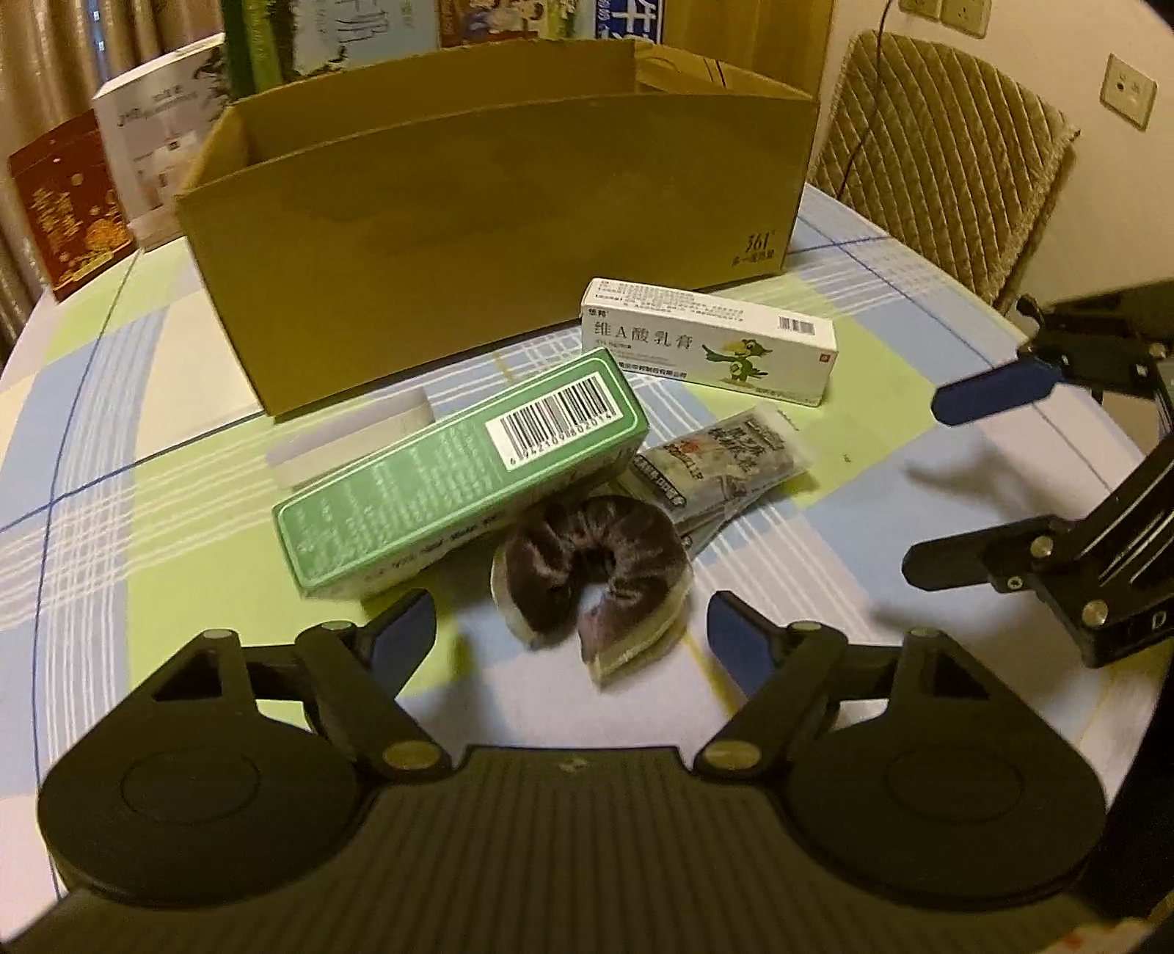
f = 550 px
Is the arm less likely to bump nearby things while moving the cardboard box at (x=381, y=220) than while moving the scrunchie? -> no
If a list named the cardboard box at (x=381, y=220) as the compact one and the scrunchie as the bulky one, would the list contain an error? -> yes
